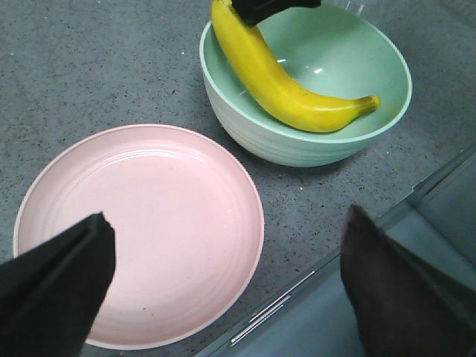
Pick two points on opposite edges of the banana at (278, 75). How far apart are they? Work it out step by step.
True size ≈ 15.3 cm
Endpoints: (215, 35), (350, 122)
Size in the image = sqrt((350 - 215)^2 + (122 - 35)^2) = 161 px
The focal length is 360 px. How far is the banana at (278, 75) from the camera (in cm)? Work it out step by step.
Distance = focal length * true size / size in the image = 360 * 15.3 / 161 = 34.2 cm
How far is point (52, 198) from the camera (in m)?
0.313
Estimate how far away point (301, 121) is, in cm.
35.8
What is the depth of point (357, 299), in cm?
9.8
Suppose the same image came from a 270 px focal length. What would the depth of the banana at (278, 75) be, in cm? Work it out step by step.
Distance = focal length * true size / size in the image = 270 * 15.3 / 161 = 25.7 cm
